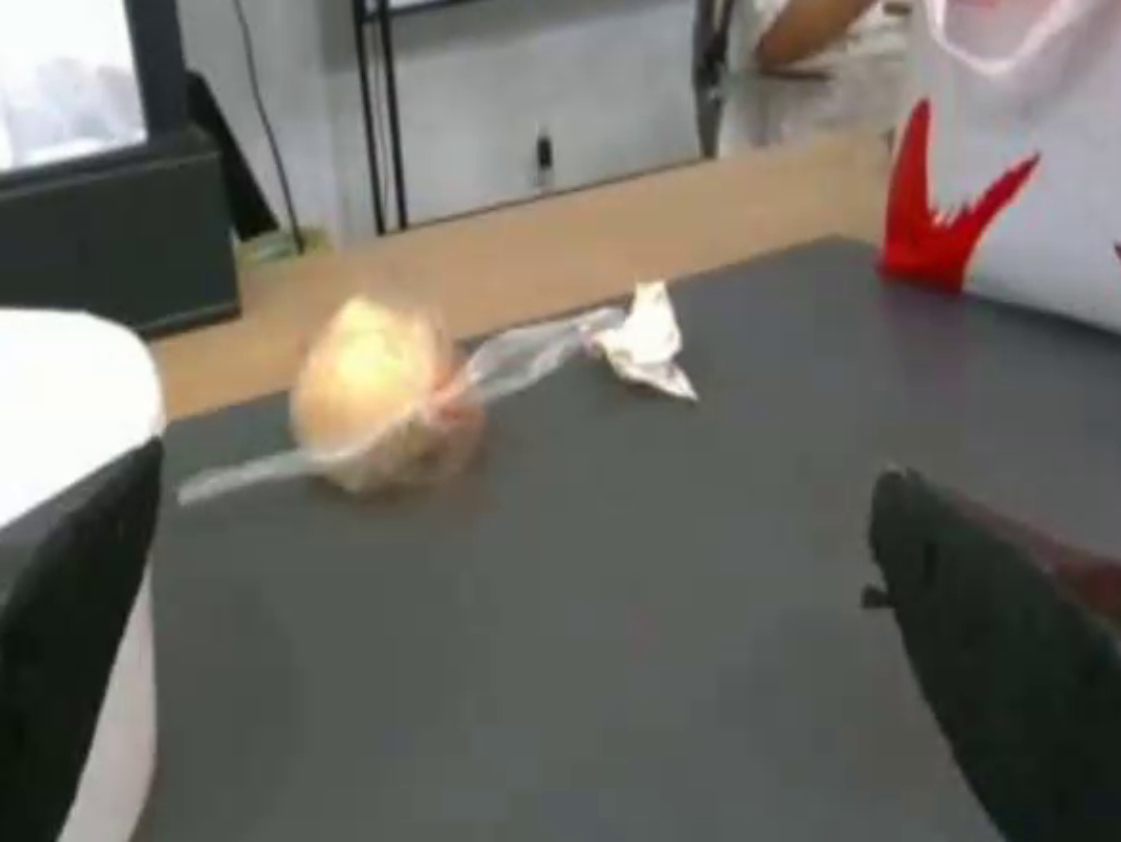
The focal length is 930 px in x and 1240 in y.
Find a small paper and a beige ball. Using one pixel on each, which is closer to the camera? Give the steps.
Small paper: at (643, 347), depth ≈ 48.3 cm
Beige ball: at (381, 360), depth ≈ 41.9 cm
Comparison: 41.9 < 48.3
Closer: beige ball
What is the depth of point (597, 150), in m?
3.406
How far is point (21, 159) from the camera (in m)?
0.637
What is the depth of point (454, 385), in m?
0.421
